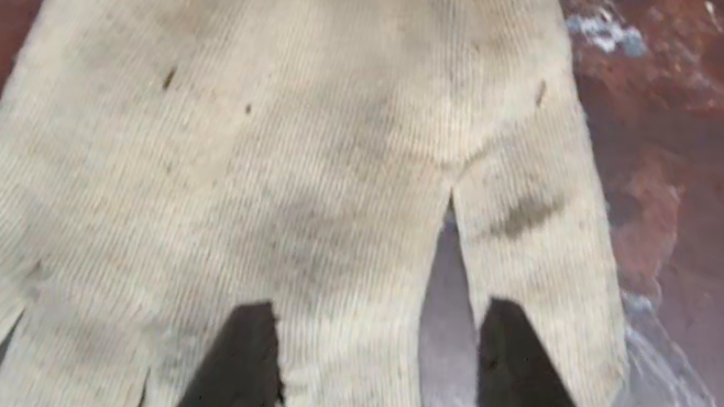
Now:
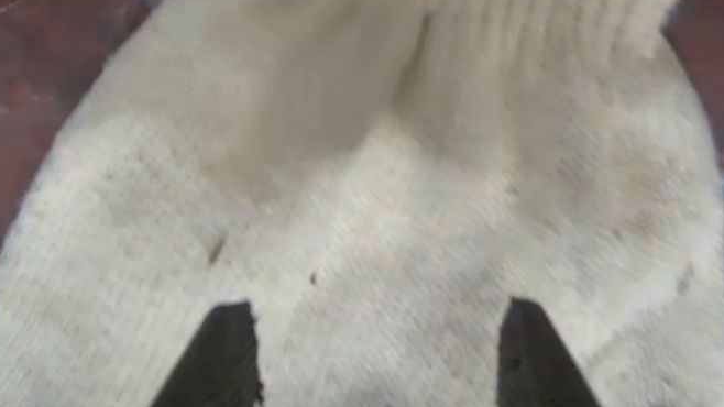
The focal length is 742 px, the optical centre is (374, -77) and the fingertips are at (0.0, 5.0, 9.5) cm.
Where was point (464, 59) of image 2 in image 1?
out of view
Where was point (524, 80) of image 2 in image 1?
out of view
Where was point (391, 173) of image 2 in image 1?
[306, 21]
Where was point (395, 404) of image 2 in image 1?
[317, 210]
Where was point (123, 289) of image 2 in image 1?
[97, 120]
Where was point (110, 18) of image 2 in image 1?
out of view
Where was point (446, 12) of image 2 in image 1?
out of view
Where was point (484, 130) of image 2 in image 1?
out of view
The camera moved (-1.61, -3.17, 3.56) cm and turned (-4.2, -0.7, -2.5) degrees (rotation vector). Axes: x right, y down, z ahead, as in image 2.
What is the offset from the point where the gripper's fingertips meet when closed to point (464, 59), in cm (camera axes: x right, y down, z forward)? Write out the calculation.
Match in image 1: out of view, so can't triangulate
Estimated depth ≈ 11.8 cm
Right of the camera ≈ 1.4 cm
Down from the camera ≈ 2.0 cm
From the fingertips = (right, down, depth) − fingertips = (1.4, 2.0, 11.8) − (0.0, 5.0, 9.5) = (1.4, -3.0, 2.3) cm
Between the fingers? no
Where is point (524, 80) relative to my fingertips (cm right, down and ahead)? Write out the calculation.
Match in image 1: out of view, so can't triangulate
Estimated depth ≈ 11.6 cm
Right of the camera ≈ 2.3 cm
Down from the camera ≈ 2.3 cm
From the fingertips = (right, down, depth) − fingertips = (2.3, 2.3, 11.6) − (0.0, 5.0, 9.5) = (2.3, -2.7, 2.1) cm
Between the fingers? no
